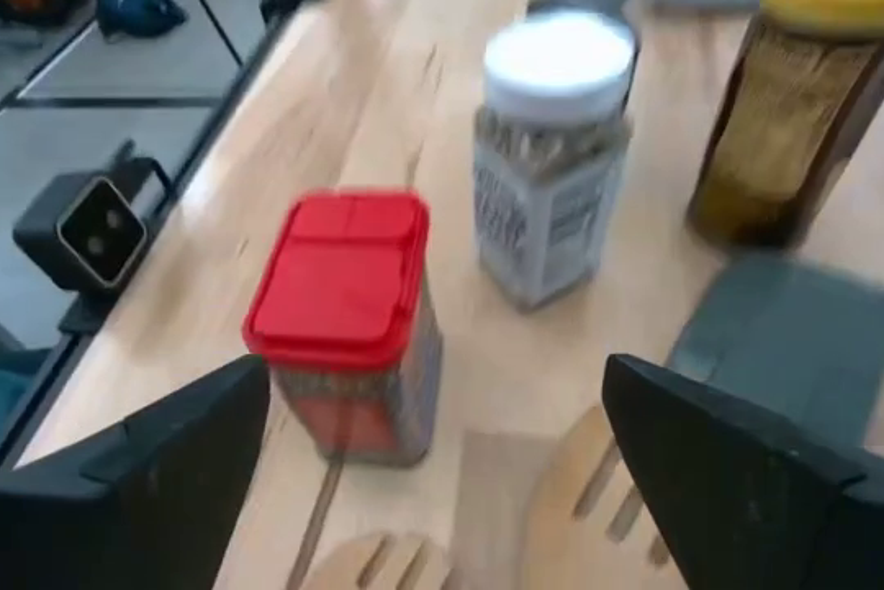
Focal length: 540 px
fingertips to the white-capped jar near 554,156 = right: 0.041 meters, up: 0.038 meters, forward: 0.078 meters
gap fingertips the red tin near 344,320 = 0.045 meters
